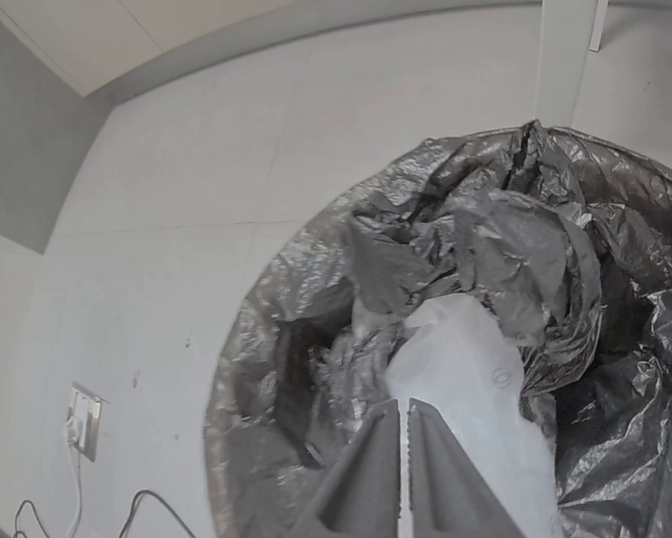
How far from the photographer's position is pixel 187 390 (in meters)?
0.445

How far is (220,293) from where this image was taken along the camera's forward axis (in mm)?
475

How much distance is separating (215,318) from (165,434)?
18.8 cm

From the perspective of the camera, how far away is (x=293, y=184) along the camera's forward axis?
490 millimetres

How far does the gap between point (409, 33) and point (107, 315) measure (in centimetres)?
77.4

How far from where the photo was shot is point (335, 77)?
0.543 meters

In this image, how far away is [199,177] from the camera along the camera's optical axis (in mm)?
591

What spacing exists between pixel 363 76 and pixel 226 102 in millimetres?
318

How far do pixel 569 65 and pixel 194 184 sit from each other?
608 millimetres

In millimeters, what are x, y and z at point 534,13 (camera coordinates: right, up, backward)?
(347, 465, -418)

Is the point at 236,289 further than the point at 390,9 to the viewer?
No

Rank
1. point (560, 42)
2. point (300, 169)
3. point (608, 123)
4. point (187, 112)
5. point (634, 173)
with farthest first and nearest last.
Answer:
1. point (187, 112)
2. point (300, 169)
3. point (608, 123)
4. point (560, 42)
5. point (634, 173)

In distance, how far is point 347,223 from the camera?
0.118 metres

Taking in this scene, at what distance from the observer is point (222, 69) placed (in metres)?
0.722

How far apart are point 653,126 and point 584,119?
10.1 cm

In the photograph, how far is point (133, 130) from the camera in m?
0.795

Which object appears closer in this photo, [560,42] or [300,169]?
[560,42]

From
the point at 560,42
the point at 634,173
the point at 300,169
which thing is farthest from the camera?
the point at 300,169

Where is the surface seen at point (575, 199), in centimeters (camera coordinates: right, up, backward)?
(8.1, 2.2, -9.1)

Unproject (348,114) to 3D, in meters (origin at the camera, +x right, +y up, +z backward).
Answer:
(0.015, 0.248, -0.497)

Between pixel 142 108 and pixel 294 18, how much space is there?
52.8 centimetres

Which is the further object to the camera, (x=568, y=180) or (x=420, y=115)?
(x=420, y=115)

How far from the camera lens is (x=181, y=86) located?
777 millimetres
